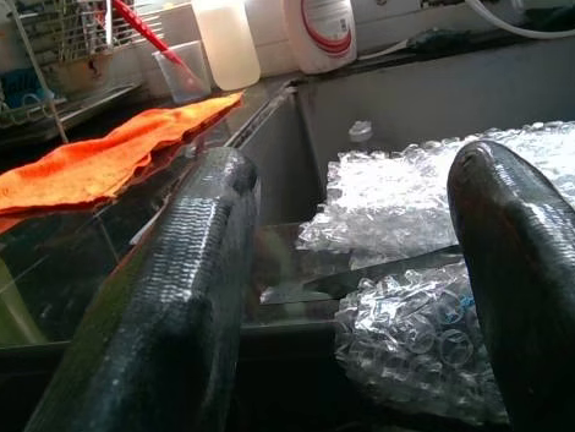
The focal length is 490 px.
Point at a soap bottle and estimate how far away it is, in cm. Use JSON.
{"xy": [218, 3], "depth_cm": 65.6}
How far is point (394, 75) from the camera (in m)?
0.625
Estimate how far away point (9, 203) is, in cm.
39.2
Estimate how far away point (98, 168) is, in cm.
43.1
